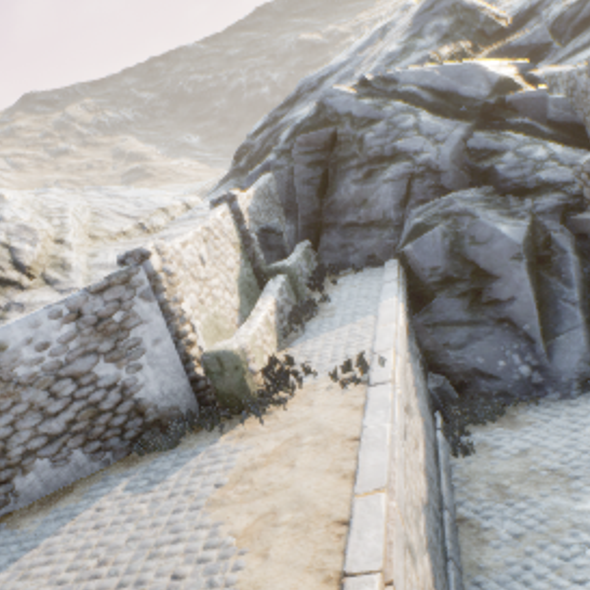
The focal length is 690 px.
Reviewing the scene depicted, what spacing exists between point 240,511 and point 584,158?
477 inches

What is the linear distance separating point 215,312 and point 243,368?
2.69 m

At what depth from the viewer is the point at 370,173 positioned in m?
19.3

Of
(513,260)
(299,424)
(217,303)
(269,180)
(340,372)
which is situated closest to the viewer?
(299,424)

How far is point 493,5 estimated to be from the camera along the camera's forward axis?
31674mm

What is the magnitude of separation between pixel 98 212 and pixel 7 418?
14725mm

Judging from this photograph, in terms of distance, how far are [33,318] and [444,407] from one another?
32.9 ft

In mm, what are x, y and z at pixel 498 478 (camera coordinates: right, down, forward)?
(3769, 3564, 13651)

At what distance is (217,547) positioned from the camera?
785cm

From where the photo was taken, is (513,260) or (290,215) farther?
(290,215)

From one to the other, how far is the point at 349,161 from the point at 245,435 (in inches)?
442

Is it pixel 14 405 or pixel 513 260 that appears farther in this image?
pixel 513 260

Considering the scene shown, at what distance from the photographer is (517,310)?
54.6ft

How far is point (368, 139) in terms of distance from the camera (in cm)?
1924

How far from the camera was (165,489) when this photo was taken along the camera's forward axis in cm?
981

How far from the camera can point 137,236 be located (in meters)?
22.7

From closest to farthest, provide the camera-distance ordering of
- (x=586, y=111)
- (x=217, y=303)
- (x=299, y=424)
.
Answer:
(x=299, y=424)
(x=217, y=303)
(x=586, y=111)

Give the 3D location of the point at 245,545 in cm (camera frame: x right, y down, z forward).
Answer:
(-60, 290, 773)

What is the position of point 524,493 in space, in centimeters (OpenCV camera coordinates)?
(402, 364, 1294)

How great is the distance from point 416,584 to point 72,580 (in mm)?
4165

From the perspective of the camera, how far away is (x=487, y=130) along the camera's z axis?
1926 cm

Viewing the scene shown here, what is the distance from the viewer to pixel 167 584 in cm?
740

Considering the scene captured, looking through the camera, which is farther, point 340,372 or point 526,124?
point 526,124
